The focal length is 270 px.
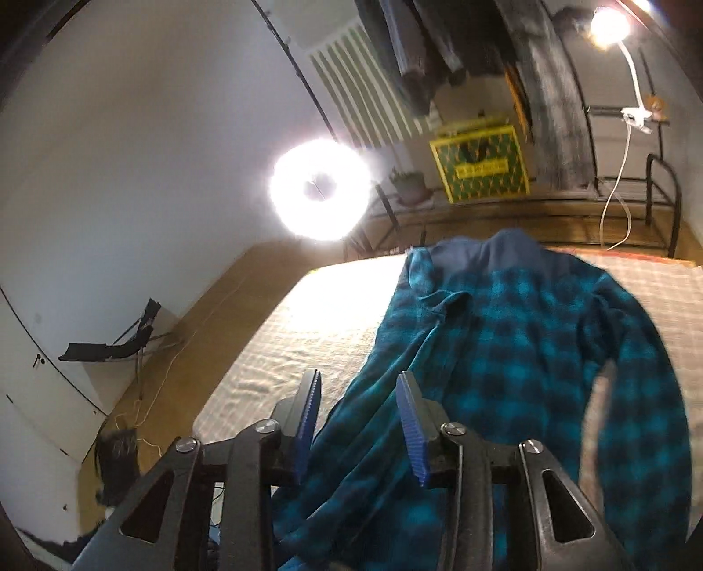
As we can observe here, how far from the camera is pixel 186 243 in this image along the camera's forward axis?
2.161m

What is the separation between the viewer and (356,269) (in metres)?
0.717

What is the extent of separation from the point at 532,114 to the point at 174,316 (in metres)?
2.832

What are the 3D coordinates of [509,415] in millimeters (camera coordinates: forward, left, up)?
(239, -166, -120)

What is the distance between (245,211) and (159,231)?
0.923 metres

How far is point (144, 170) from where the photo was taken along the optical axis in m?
1.680

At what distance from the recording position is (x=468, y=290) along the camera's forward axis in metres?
0.394

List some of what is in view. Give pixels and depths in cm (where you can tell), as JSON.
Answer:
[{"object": "plain blue collar", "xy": [505, 253], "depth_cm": 40.2}, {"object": "pale woven bedcover", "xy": [317, 325]}]

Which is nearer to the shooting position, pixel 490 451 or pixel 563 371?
pixel 490 451

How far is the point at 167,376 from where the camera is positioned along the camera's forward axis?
1.517 meters

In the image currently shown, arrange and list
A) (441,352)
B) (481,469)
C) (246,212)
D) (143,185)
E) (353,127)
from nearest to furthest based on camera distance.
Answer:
(481,469), (441,352), (353,127), (143,185), (246,212)

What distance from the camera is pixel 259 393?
0.508 meters

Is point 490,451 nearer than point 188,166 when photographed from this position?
Yes

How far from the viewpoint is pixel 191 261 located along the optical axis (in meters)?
2.232

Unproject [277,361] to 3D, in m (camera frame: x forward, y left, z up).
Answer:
(0.565, 0.169, -0.125)

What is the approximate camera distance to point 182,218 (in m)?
2.081

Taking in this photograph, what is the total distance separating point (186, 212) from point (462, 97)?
2415mm

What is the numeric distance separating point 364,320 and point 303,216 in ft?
1.378
